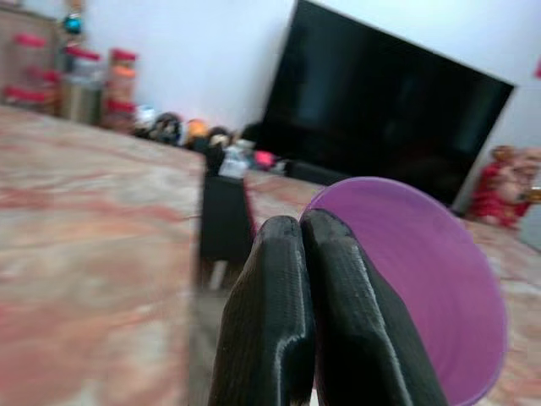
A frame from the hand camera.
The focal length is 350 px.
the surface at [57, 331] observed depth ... 11.3 in
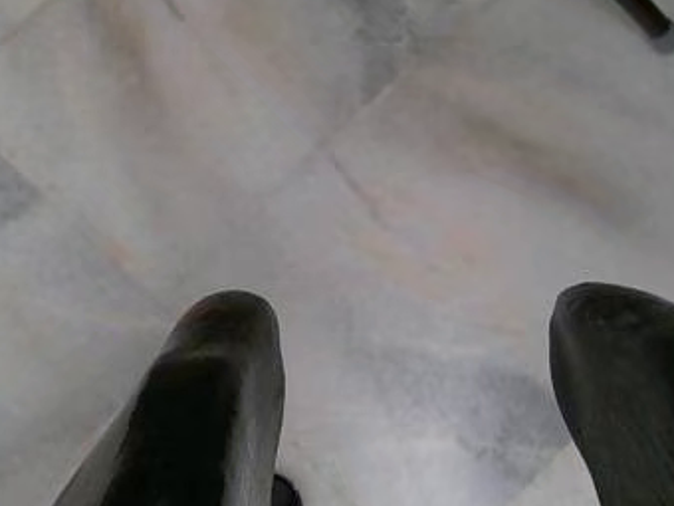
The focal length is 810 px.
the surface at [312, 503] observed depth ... 25.5 in
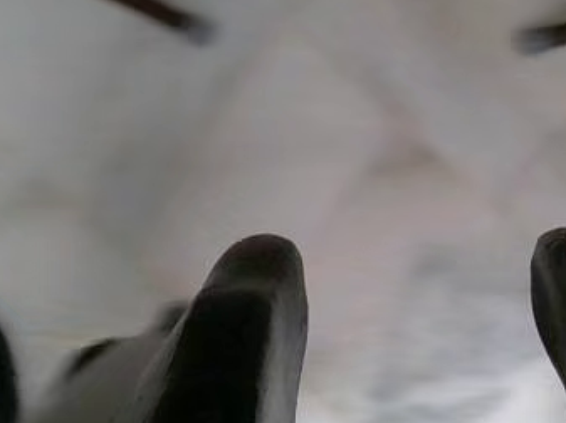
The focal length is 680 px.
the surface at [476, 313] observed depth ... 24.7 in
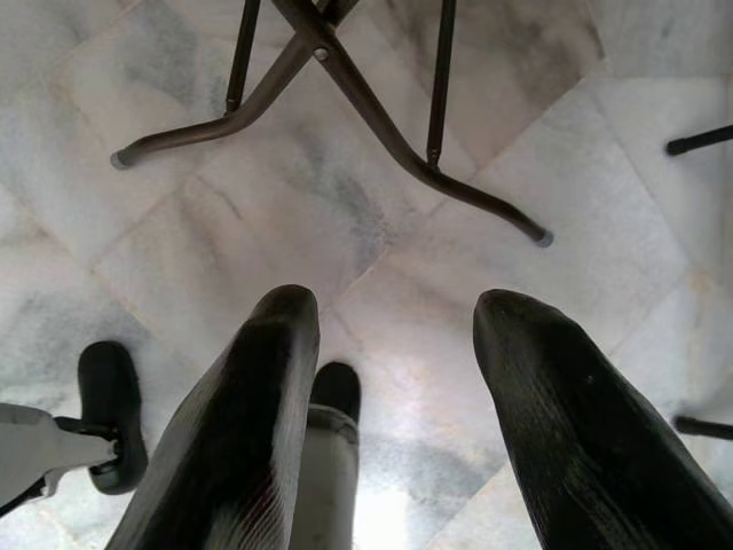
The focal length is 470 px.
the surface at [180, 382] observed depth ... 25.0 in
